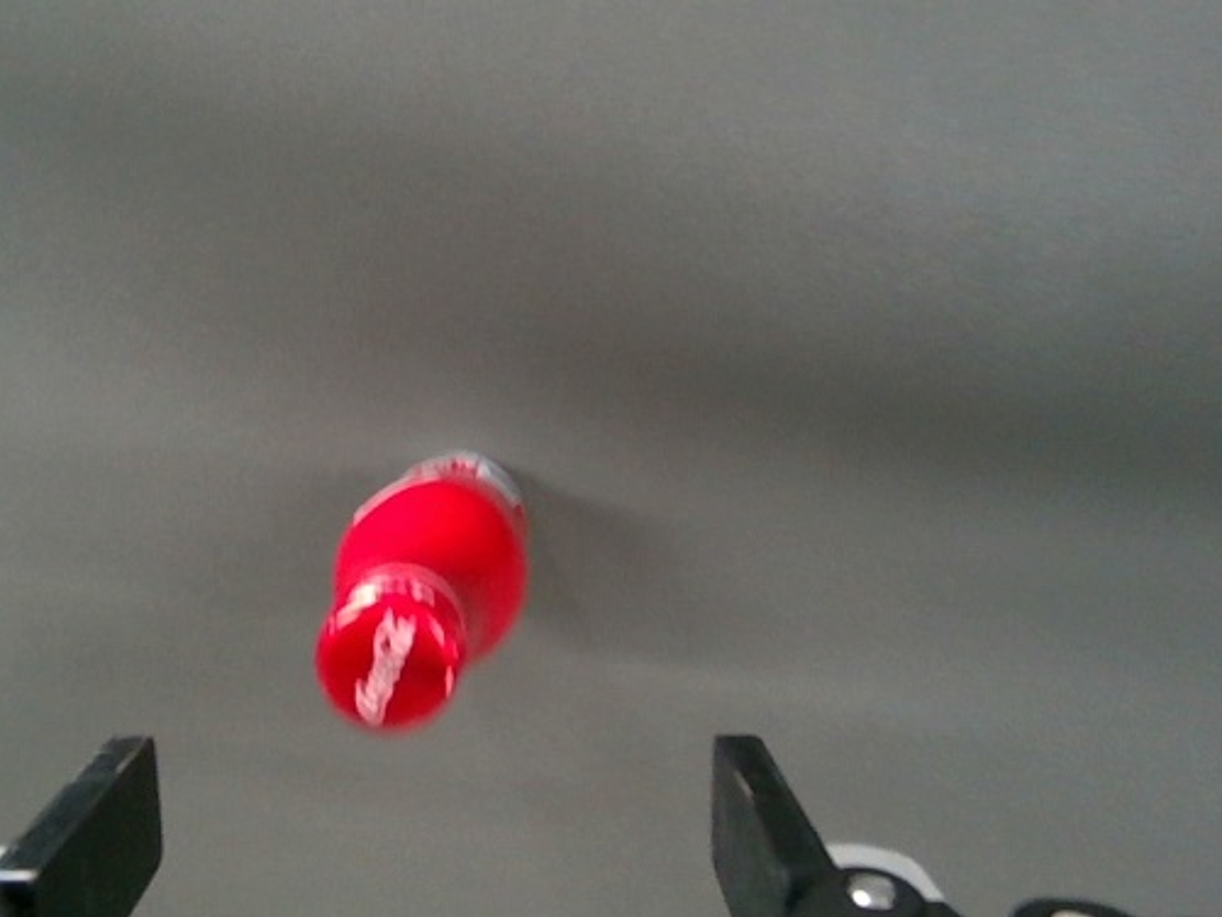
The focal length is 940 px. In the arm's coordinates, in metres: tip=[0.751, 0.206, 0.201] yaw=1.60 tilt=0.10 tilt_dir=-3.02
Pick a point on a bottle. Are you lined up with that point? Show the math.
Bottle: pixel (418, 588)
Spot straight below the gripper: (438, 690)
Error right in the image: about -0.004 m
Error up in the image: about 0.019 m
Image right, in the arm's axes = (cos(yaw), sin(yaw)) = (cos(1.60), sin(1.60)) = (-0.029, 1.000)
Image up, in the arm's axes = (-sin(yaw), cos(yaw)) = (-1.000, -0.029)
Move = error right * image right + error up * image up = -0.004 * (-0.029, 1.000) + 0.019 * (-1.000, -0.029) = (-0.019, -0.005) m
Goal = tip + move = (0.751, 0.206) + (-0.019, -0.005) = (0.732, 0.201) m
Length of the move = sqrt((-0.019)^2 + (-0.005)^2) = 0.01965 m
Lined up (within 0.02 m)? 0.01965 < 0.02, so yes
